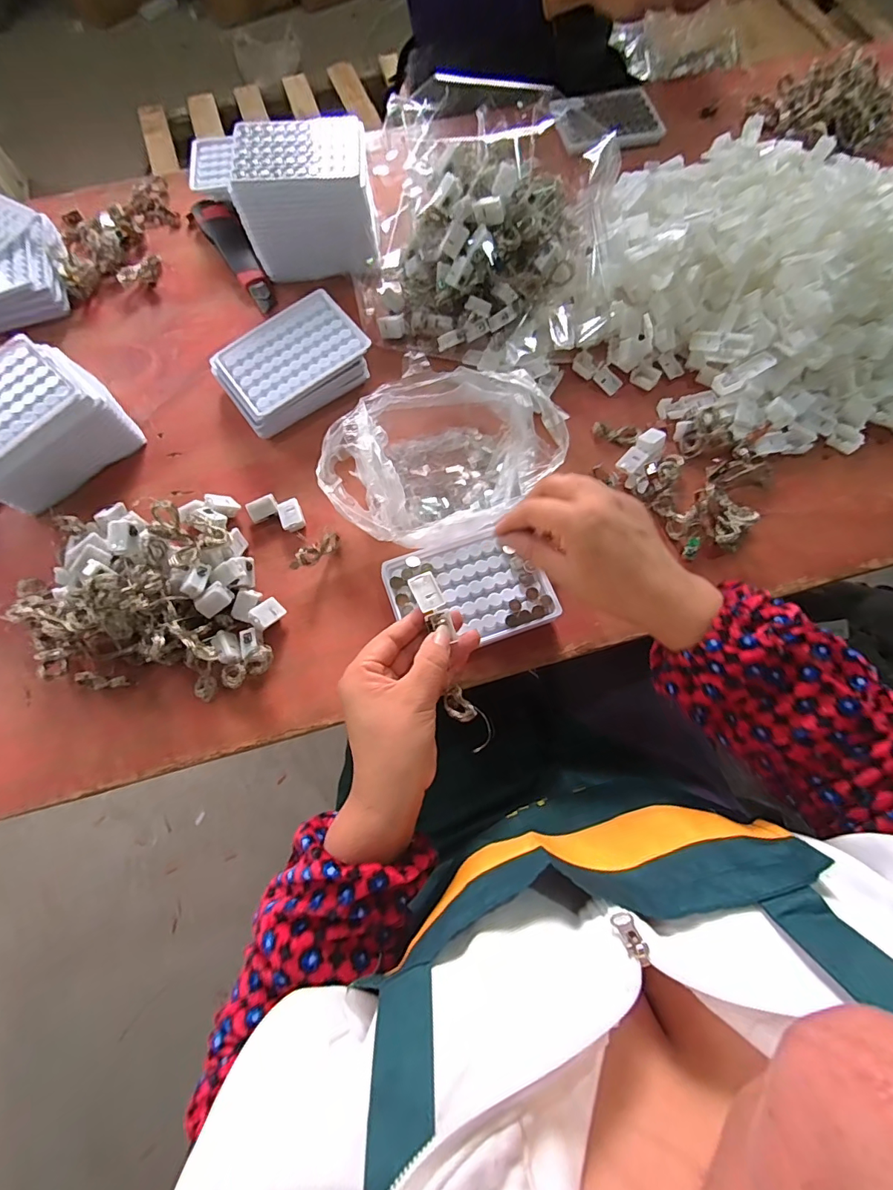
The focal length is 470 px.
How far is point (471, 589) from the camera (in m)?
0.388
